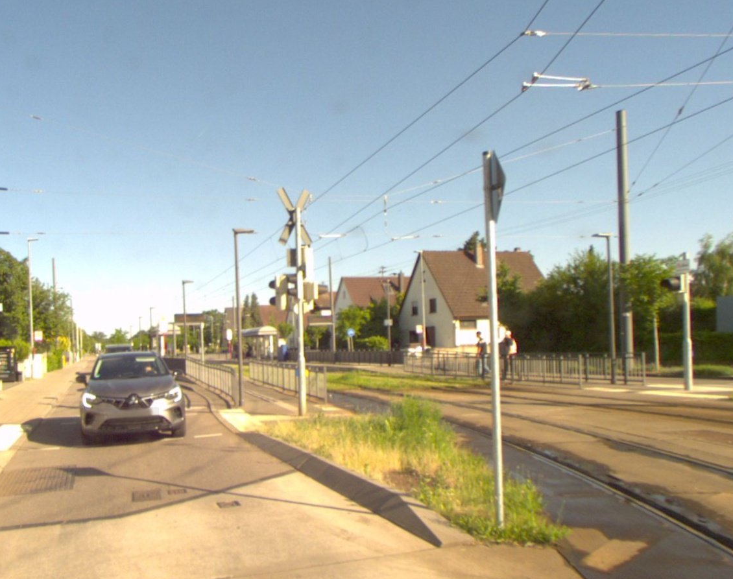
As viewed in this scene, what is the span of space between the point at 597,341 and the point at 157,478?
98.4ft

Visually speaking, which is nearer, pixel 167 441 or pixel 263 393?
pixel 167 441

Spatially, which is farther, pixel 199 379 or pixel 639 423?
pixel 199 379

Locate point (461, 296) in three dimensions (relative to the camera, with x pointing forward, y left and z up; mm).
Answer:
(55071, -7380, -851)

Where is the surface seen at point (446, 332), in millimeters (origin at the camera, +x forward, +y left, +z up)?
(55105, -6219, -3989)

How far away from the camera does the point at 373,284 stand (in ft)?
245

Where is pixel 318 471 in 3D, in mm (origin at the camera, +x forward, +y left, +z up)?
(7002, 631, -2194)

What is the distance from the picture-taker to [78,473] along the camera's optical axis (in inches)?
294

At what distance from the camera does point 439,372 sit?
90.0 ft

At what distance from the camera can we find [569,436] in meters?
10.2

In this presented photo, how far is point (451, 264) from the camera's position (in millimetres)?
57916

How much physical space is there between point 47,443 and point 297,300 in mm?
5791

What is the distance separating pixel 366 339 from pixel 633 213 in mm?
32019

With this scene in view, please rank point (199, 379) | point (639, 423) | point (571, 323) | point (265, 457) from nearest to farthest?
point (265, 457) < point (639, 423) < point (199, 379) < point (571, 323)

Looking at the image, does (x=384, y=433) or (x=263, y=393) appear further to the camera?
(x=263, y=393)

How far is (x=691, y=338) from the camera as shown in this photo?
2931cm

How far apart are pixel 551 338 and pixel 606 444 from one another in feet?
93.4

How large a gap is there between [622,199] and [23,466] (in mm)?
26207

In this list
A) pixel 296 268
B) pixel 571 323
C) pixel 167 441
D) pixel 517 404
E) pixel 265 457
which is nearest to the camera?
pixel 265 457

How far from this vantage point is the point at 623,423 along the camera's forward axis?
11716mm

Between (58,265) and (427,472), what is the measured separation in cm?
5511

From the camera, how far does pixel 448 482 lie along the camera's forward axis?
6477 millimetres

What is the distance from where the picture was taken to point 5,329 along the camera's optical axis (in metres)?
39.7
